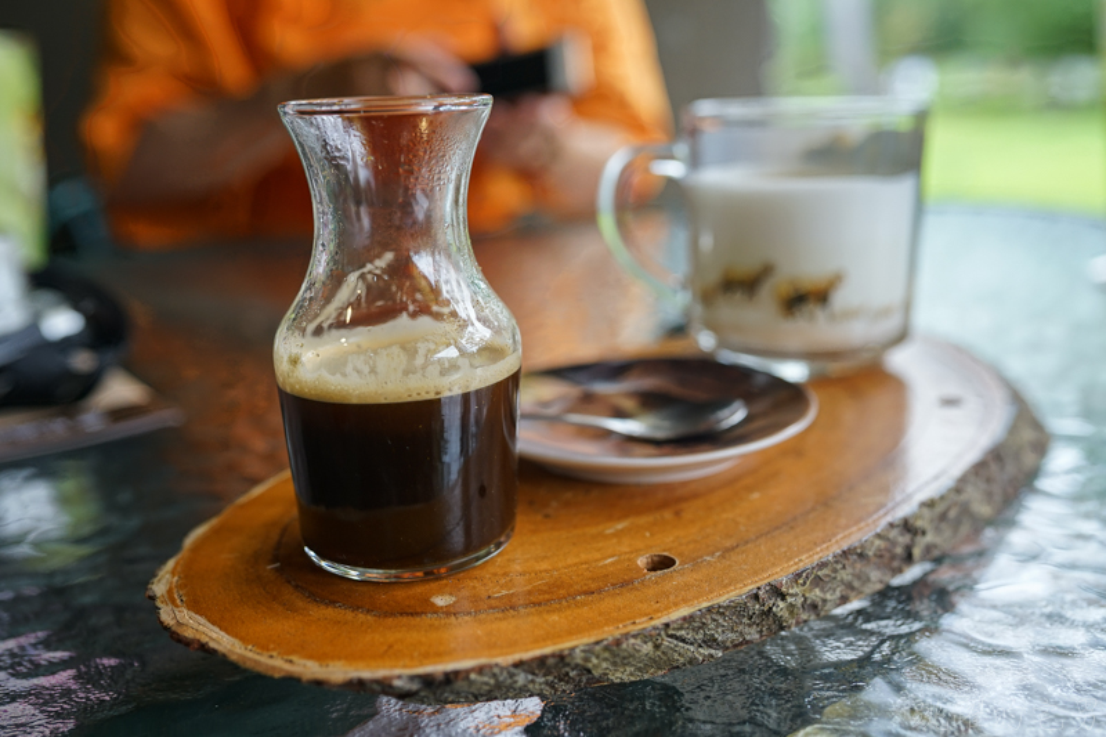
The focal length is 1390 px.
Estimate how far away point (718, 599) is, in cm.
33.0
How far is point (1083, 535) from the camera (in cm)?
38.1
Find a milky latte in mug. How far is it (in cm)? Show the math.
Pixel: (787, 227)
Edge pixels: (602, 183), (911, 255)
Span in the image = √((911 - 602)² + (255 - 183)²) = 317 px
Actual span ≈ 10.9 cm
Distance from the camera = focal length × actual span / span in the image = 1390 × 10.9 / 317 = 47.8 cm
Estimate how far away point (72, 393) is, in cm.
49.9
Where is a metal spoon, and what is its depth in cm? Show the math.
Pixel: (664, 419)
Edge pixels: (526, 419), (747, 414)
Span in the image = √((747 - 526)² + (419 - 414)²) = 221 px
Actual span ≈ 6.5 cm
Distance from the camera = focal length × actual span / span in the image = 1390 × 6.5 / 221 = 40.9 cm
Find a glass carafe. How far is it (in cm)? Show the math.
Pixel: (398, 344)
Edge pixels: (386, 100), (411, 577)
Span in the image = √((411 - 386)² + (577 - 100)²) = 478 px
Actual span ≈ 11.5 cm
Distance from the camera = focal length × actual span / span in the image = 1390 × 11.5 / 478 = 33.4 cm
